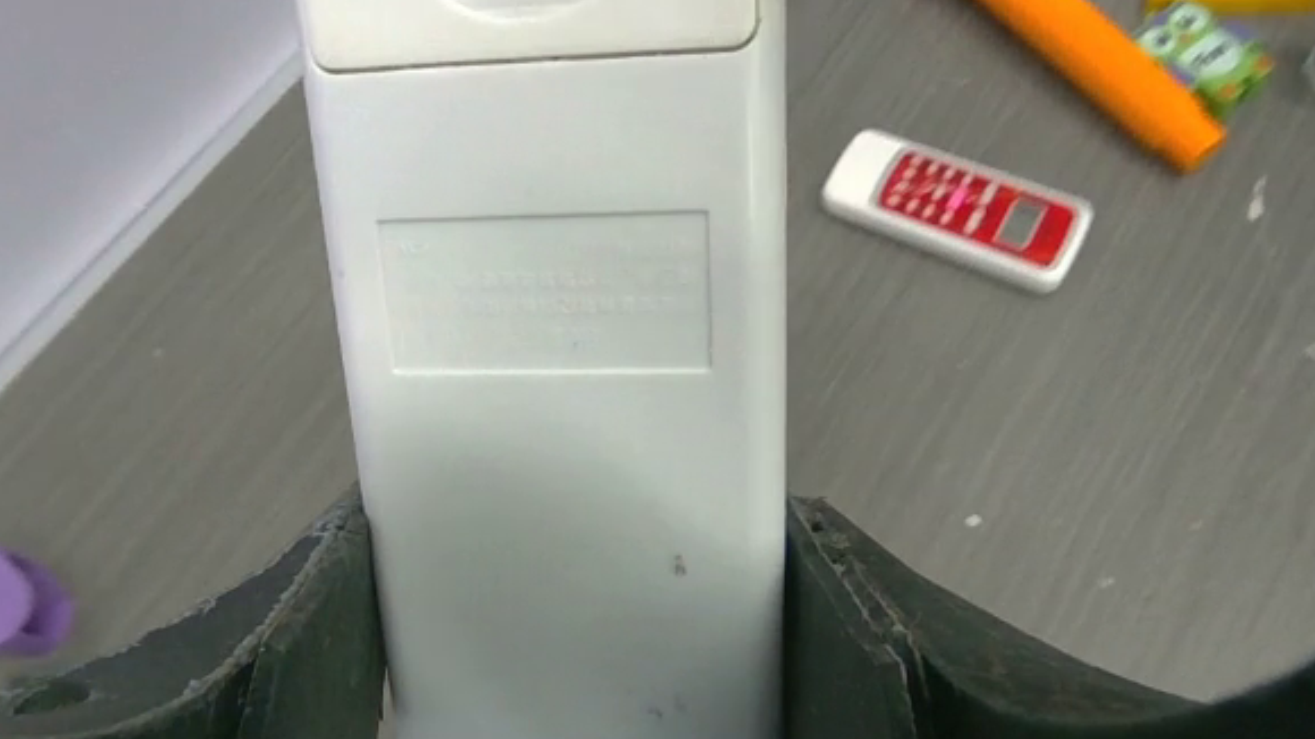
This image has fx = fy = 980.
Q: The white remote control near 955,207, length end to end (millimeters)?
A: 133 millimeters
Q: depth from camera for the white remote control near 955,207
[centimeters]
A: 51.5 centimeters
